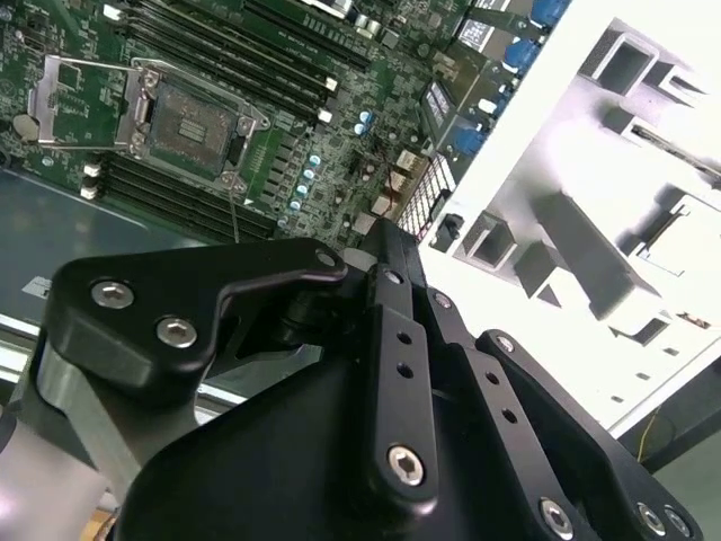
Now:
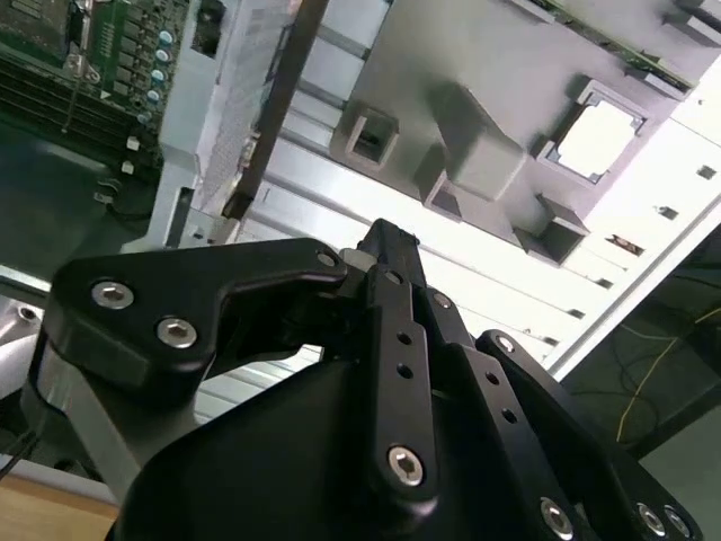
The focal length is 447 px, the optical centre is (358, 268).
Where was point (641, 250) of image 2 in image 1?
[708, 325]
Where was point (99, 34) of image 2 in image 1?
[252, 154]
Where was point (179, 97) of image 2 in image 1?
hidden
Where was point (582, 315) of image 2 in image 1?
[648, 377]
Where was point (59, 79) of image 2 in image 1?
[209, 189]
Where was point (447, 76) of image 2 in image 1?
[553, 188]
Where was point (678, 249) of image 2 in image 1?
out of view
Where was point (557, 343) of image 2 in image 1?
[621, 400]
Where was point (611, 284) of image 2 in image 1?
[677, 352]
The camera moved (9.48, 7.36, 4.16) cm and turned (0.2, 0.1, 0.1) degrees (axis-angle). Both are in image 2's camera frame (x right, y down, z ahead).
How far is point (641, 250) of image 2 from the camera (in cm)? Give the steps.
Same point in image 1: (708, 325)
Lens distortion: small
Without the rotation = (708, 325) rotated by (-0.2, -0.1, -0.1) degrees = (707, 326)
Disparity in y = 326 - 250 = 76 px
Pixels from centre = 326 - 268 = 58 px
Depth = (focal length * move down - pixels from centre * move ahead) / disparity = (447 * 7.36 - 58 * 4.16) / 76 = (3289.92 - 241.28) / 76 = 3048.64 / 76 = 40.1 cm
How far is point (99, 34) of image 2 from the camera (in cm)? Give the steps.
Same point in image 1: (252, 154)
Lens distortion: small
Without the rotation = (252, 154) rotated by (-0.2, -0.1, -0.1) degrees = (251, 156)
Disparity in x = 251 - 99 = 152 px
Pixels from centre = 251 - 358 = -107 px
Depth = (focal length * move right - pixels from centre * move ahead) / disparity = (447 * 9.48 - (-107) * 4.16) / 152 = (4237.56 - (-445.12)) / 152 = 4682.68 / 152 = 30.8 cm
